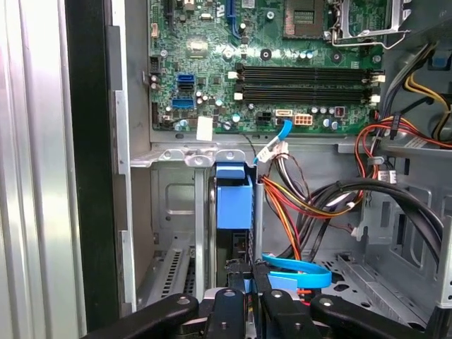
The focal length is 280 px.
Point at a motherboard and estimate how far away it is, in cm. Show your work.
Location: (251, 65)
Edge pixels: (149, 67), (380, 67)
Size in the image = 380 - 149 = 231 px
Real size ≈ 24.1 cm
Depth = focal length · real size / size in the image = 280 · 24.1 / 231 = 29.2 cm
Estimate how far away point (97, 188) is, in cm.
14.5
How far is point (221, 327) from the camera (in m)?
0.087
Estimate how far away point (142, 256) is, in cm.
25.7
